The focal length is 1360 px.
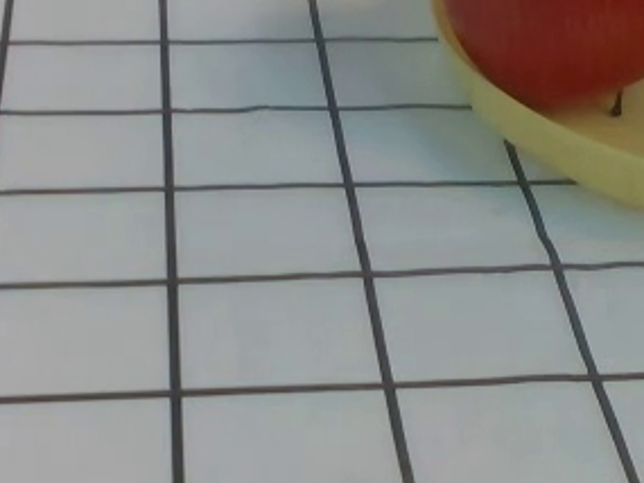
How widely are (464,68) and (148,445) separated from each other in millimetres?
149

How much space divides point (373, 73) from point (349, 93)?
0.047 feet

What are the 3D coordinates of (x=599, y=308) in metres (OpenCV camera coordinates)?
(0.067, 0.016, 0.329)

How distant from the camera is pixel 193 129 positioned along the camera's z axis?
386mm

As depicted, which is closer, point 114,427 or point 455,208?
point 114,427

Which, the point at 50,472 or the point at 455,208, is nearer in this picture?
the point at 50,472

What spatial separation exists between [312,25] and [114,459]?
7.64 inches

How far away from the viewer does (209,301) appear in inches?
12.87

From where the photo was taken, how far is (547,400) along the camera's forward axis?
0.303 meters

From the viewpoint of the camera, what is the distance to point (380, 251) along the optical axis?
34.4 centimetres

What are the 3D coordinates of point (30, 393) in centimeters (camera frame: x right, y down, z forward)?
(-6.4, 3.4, 29.9)

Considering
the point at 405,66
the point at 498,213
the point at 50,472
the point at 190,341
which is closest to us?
the point at 50,472

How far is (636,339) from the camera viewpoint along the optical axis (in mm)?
320

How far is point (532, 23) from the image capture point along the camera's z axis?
35.8 cm

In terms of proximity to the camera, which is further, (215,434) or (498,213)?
(498,213)

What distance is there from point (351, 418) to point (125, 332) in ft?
0.193

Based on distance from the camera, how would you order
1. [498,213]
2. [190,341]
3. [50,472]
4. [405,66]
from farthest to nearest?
[405,66] → [498,213] → [190,341] → [50,472]

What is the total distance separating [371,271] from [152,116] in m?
0.091

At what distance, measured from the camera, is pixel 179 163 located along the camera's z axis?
373 mm

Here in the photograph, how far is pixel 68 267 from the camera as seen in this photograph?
13.20 inches

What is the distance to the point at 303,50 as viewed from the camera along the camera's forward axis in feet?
1.390

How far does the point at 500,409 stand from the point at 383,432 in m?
0.028

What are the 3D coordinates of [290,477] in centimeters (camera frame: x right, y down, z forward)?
(-0.7, 4.9, 28.1)
